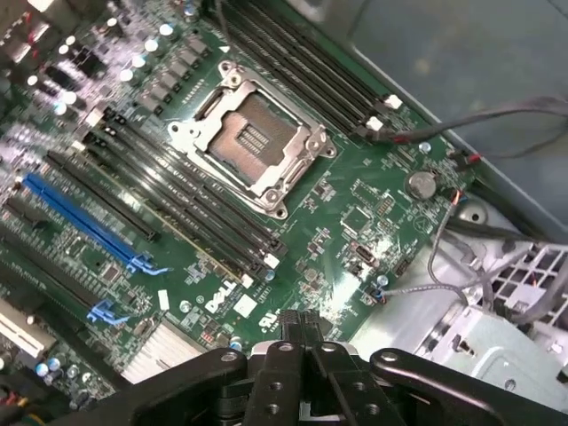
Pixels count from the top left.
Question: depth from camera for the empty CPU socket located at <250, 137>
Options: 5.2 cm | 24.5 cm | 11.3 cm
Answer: 24.5 cm

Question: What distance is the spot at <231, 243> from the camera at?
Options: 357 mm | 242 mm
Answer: 242 mm

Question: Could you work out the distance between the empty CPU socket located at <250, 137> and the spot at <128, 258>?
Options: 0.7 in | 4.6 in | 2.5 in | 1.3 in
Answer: 4.6 in

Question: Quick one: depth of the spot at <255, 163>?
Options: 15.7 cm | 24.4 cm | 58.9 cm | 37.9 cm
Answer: 24.4 cm

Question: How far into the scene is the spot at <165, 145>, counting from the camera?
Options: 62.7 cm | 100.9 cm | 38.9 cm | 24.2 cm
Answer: 24.2 cm

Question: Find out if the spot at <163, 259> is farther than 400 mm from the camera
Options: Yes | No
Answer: No

